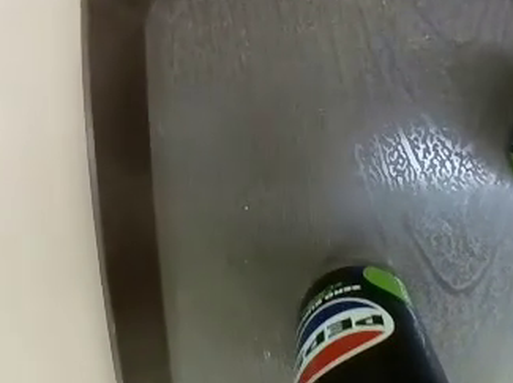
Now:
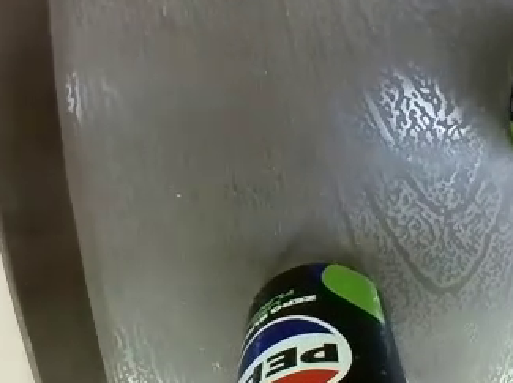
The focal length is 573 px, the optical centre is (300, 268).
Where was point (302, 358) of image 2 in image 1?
[356, 324]
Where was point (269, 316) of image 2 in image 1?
[323, 301]
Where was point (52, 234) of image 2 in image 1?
[138, 235]
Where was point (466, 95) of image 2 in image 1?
[478, 132]
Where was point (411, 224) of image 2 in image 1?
[433, 236]
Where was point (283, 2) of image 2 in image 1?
[336, 56]
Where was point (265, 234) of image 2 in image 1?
[315, 241]
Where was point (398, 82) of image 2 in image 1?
[424, 122]
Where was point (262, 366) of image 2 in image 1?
[324, 331]
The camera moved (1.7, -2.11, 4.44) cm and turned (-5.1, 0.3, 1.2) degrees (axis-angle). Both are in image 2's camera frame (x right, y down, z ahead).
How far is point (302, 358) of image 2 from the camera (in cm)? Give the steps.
Same point in image 1: (356, 324)
Lens distortion: small
Corrected for the turn = (356, 324) rotated by (5.1, -0.3, -1.2) degrees = (353, 272)
Shift in y = 272 − 358 = -86 px
Pixels from centre = 272 − 268 = 4 px
Depth = (focal length × move down − pixels from centre × move ahead) / shift = (573 × (-2.11) − 4 × 4.44) / (-86) = (-1209.03 − 17.76) / (-86) = -1226.79 / (-86) = 14.3 cm
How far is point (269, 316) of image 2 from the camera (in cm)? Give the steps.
Same point in image 1: (323, 301)
Lens distortion: small
Corrected for the turn = (323, 301) rotated by (5.1, -0.3, -1.2) degrees = (320, 249)
Shift in y = 249 − 316 = -67 px
Pixels from centre = 249 − 268 = -19 px
Depth = (focal length × move down − pixels from centre × move ahead) / shift = (573 × (-2.11) − (-19) × 4.44) / (-67) = (-1209.03 − (-84.36)) / (-67) = -1124.67 / (-67) = 16.8 cm
